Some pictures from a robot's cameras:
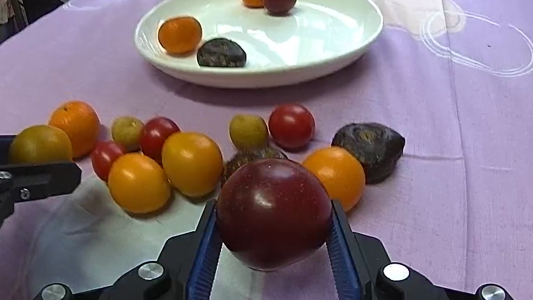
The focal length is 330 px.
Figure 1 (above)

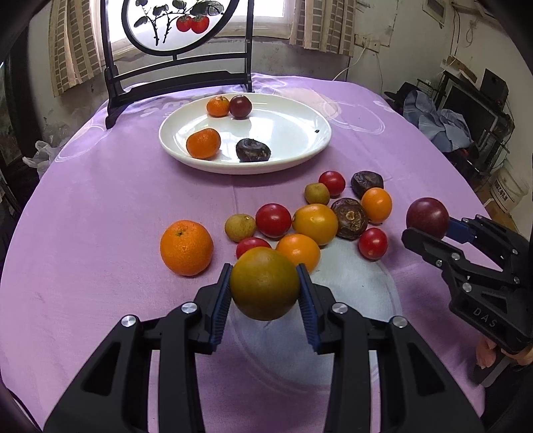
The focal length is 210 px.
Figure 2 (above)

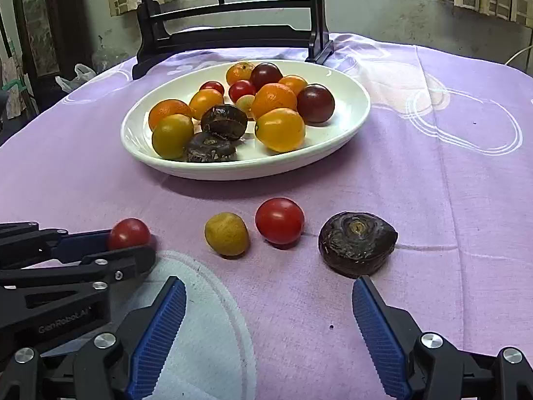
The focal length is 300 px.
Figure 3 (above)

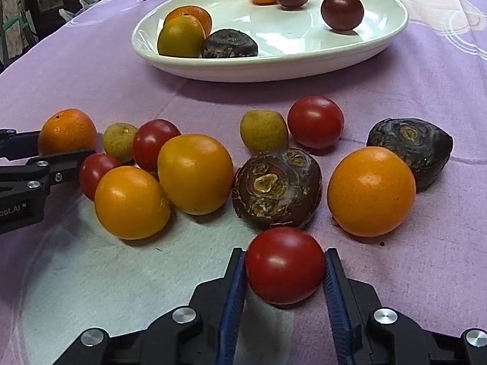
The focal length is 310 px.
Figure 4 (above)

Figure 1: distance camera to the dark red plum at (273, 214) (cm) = 9.3
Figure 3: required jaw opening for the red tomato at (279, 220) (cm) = 3.2
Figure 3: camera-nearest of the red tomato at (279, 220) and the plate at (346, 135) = red tomato
